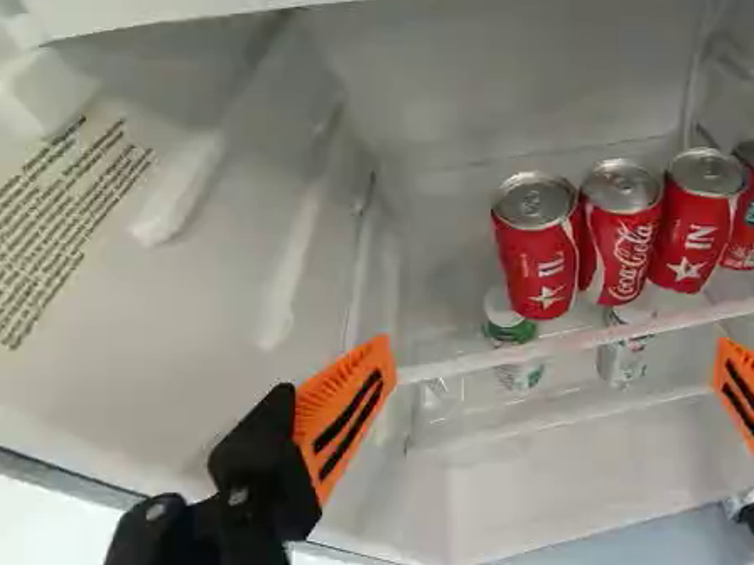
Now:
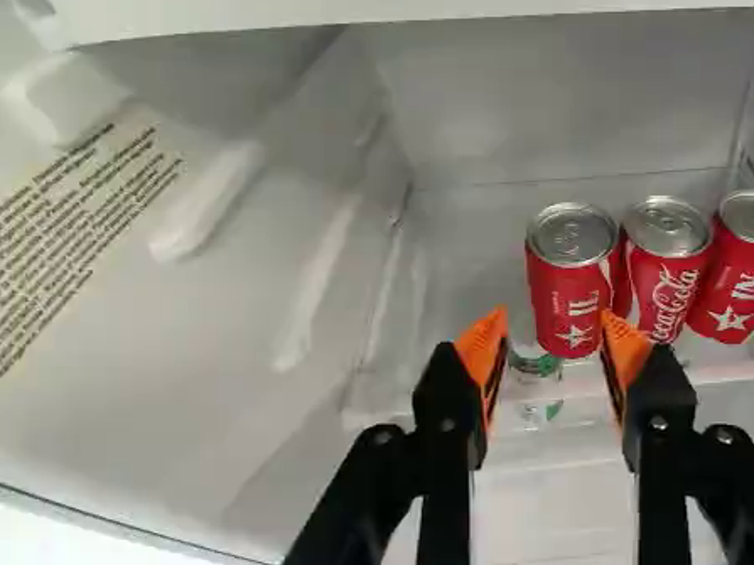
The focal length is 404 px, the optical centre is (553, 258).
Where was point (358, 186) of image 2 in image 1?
[322, 175]
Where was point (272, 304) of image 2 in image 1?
[252, 287]
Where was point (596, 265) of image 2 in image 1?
[558, 226]
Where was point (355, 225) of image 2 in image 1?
[322, 212]
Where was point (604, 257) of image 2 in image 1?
[566, 218]
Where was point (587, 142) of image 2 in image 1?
[545, 117]
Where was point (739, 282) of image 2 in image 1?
[690, 233]
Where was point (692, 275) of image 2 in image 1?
[647, 229]
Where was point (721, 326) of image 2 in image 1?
[678, 276]
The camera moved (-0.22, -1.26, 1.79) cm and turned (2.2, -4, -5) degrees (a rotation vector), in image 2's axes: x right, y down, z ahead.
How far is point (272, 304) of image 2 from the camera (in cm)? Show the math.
Match in image 1: (252, 287)
Lens distortion: small
Corrected for the turn = (252, 287) rotated by (-2.2, 4, 5) degrees = (291, 277)
Parallax in y = 277 - 304 = -27 px
Pixels from centre = 277 - 258 = 19 px
Depth = (focal length * move down - pixels from centre * move ahead) / parallax = (404 * (-1.26) - 19 * 1.79) / (-27) = (-509.04 - 34.01) / (-27) = -543.05 / (-27) = 20.1 cm
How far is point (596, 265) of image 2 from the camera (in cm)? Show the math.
Match in image 1: (558, 226)
Lens distortion: small
Corrected for the turn = (558, 226) rotated by (-2.2, 4, 5) degrees = (588, 243)
Parallax in y = 243 - 265 = -22 px
Pixels from centre = 243 - 258 = -15 px
Depth = (focal length * move down - pixels from centre * move ahead) / parallax = (404 * (-1.26) - (-15) * 1.79) / (-22) = (-509.04 - (-26.85)) / (-22) = -482.19 / (-22) = 21.9 cm
